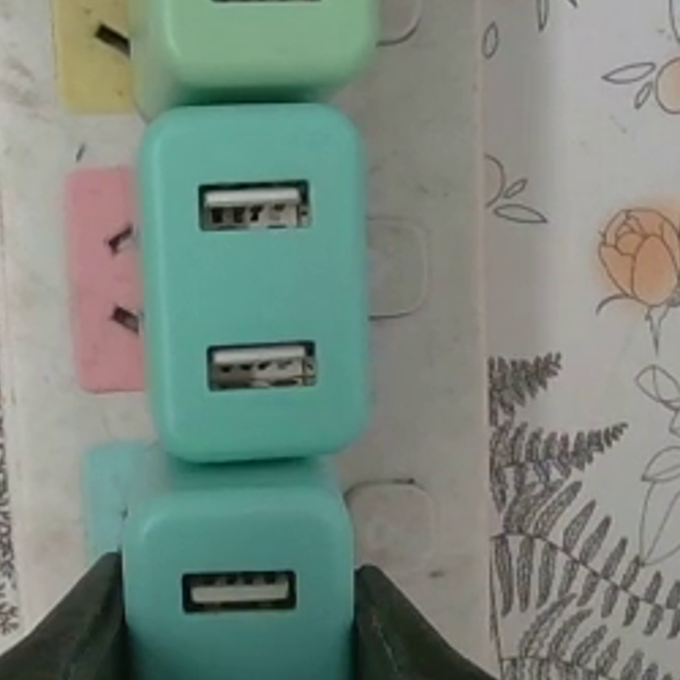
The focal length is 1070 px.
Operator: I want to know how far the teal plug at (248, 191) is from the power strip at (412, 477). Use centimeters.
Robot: 6.9 cm
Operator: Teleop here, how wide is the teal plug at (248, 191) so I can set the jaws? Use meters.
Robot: 0.025 m
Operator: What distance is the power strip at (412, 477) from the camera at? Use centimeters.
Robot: 17.3 cm
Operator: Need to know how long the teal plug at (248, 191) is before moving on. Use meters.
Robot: 0.039 m
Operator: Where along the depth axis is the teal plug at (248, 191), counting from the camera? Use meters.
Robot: 0.118 m
